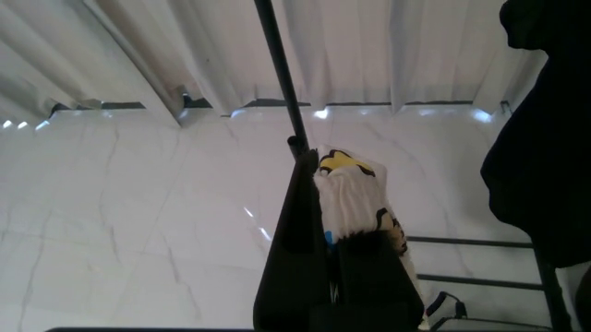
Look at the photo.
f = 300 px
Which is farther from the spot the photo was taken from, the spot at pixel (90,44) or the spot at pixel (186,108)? spot at pixel (186,108)
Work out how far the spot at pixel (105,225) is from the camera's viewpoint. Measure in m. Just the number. 1.56
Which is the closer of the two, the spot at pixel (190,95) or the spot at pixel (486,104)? spot at pixel (486,104)
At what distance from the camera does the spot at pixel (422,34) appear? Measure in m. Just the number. 1.26
